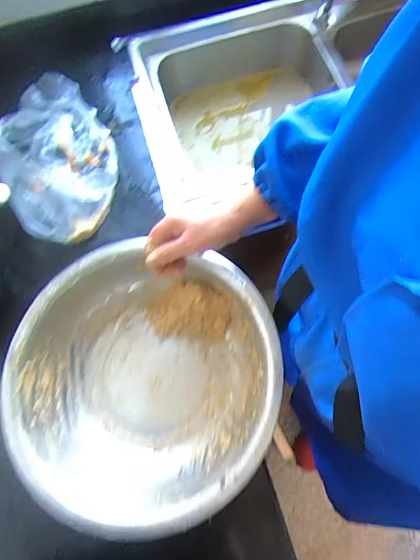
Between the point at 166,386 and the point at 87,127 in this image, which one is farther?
the point at 87,127

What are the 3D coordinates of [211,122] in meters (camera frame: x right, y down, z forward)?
(0.005, -0.380, 0.913)

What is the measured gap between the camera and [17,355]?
544 mm

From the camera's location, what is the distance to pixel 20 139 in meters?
0.704

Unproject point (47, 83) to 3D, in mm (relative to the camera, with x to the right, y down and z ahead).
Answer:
(-296, -359, 699)

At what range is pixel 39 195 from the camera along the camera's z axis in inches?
25.58

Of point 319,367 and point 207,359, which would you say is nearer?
point 319,367

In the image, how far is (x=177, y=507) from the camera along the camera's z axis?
490 millimetres

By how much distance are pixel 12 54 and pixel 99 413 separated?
2.463 feet

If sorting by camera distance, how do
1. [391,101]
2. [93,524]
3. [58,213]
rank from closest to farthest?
1. [391,101]
2. [93,524]
3. [58,213]

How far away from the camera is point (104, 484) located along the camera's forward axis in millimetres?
542

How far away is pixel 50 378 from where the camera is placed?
0.592 meters

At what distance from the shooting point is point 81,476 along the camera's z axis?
0.546 m

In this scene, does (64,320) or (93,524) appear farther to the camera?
(64,320)

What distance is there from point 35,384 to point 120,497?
192 millimetres

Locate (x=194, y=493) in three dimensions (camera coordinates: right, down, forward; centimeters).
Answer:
(-1.8, 26.5, 50.2)

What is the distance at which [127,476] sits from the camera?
0.557 metres

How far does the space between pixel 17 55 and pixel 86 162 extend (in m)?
0.337

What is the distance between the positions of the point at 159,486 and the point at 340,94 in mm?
540

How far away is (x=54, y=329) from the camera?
590mm

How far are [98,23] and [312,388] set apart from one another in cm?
80.1

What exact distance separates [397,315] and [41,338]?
50.5cm

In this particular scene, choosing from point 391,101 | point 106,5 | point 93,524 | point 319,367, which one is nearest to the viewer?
point 391,101
